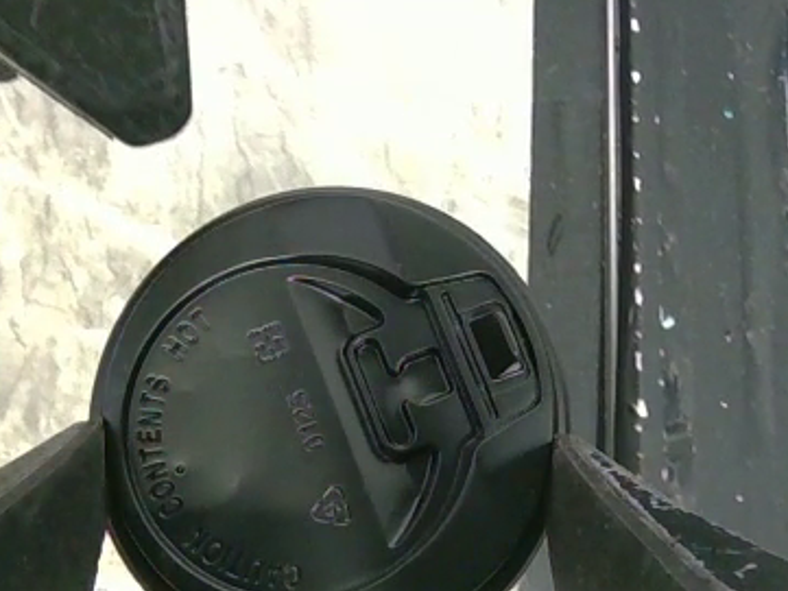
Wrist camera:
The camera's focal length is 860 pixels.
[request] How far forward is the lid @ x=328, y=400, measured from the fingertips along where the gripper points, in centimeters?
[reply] roughly 0.6 cm
